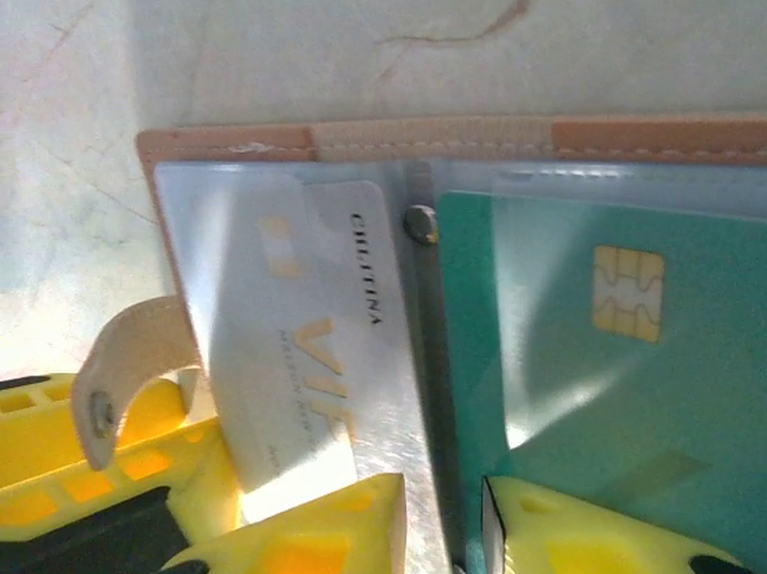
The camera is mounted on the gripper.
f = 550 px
Turn this photo 90° to the right: does the teal credit card located at (665,337) end up below or above the grey-white credit card located at (298,337)?
Below
To grab the teal credit card located at (665,337), should the gripper move toward the left or right side of the image?
Right
